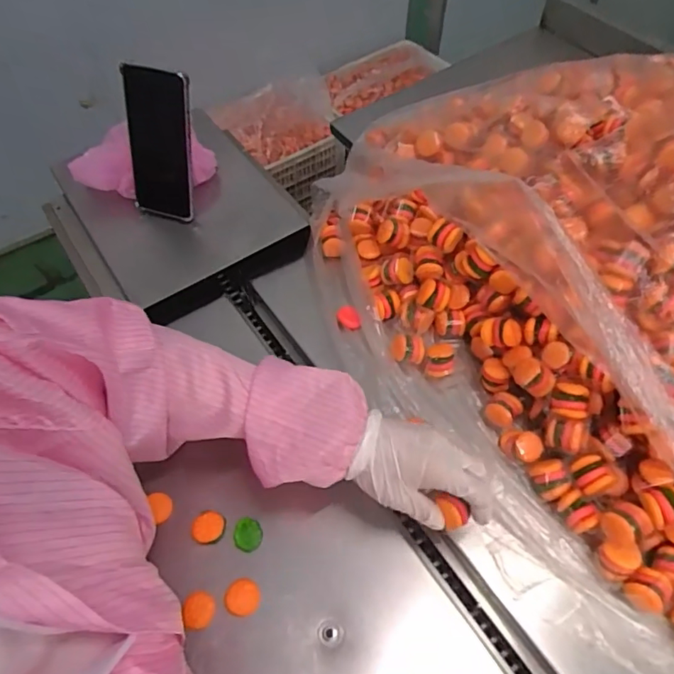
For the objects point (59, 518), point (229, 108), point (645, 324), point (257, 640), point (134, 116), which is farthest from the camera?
point (229, 108)

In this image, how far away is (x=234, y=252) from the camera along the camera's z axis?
66.7 centimetres

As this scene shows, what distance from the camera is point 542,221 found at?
48.4 centimetres

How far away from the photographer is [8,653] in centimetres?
22.3

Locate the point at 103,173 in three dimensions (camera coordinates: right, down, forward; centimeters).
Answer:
(-29.9, -20.9, 66.8)

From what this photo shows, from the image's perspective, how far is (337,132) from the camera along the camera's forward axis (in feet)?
2.54

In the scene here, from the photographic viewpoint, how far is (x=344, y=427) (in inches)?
15.56

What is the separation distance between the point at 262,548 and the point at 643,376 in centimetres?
34.1

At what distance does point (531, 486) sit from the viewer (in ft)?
1.60

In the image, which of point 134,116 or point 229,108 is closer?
point 134,116

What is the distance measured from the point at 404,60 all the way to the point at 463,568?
5.865ft

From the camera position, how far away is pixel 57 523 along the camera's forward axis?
27.6 cm

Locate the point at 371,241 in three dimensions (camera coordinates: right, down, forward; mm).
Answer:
(41, -115, 629)

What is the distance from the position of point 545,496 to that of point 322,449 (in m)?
0.23

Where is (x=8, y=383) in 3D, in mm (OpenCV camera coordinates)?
(-183, 26, 290)

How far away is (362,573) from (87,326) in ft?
0.99

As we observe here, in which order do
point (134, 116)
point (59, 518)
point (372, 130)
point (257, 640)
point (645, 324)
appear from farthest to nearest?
point (372, 130)
point (134, 116)
point (645, 324)
point (257, 640)
point (59, 518)

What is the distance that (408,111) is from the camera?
2.236 ft

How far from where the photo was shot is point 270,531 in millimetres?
473

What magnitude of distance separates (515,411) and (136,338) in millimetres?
354

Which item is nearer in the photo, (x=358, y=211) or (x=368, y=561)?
(x=368, y=561)

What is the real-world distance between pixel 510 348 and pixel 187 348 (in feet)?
1.04

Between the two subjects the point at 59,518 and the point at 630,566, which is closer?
the point at 59,518
